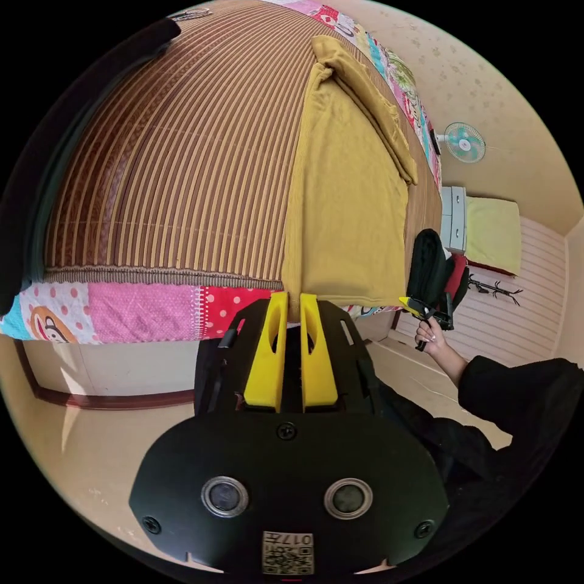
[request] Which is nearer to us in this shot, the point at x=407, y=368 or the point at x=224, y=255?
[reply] point at x=224, y=255
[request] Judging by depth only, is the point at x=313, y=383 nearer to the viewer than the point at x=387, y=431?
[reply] no
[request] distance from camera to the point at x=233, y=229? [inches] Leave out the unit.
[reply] 6.4
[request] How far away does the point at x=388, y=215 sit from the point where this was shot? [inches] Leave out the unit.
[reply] 13.5
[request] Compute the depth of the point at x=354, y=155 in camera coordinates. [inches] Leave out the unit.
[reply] 9.3
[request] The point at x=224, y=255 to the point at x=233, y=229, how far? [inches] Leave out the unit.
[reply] 1.1
